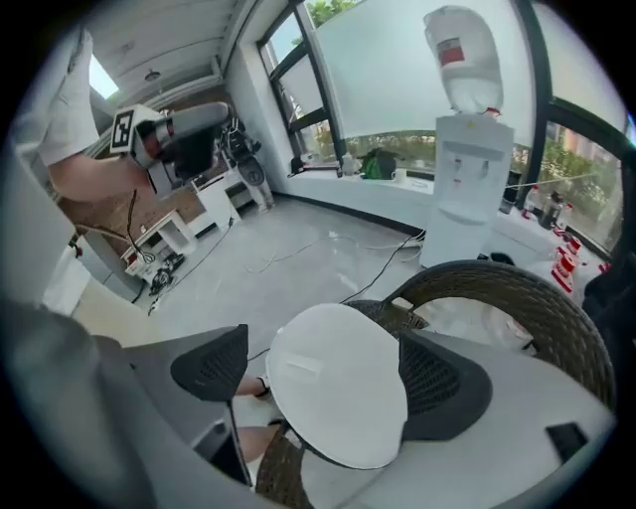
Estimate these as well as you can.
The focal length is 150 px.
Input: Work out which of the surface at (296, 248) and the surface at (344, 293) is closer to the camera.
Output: the surface at (344, 293)
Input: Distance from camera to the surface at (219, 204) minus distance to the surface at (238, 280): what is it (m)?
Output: around 0.81m
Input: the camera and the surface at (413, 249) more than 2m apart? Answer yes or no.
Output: no
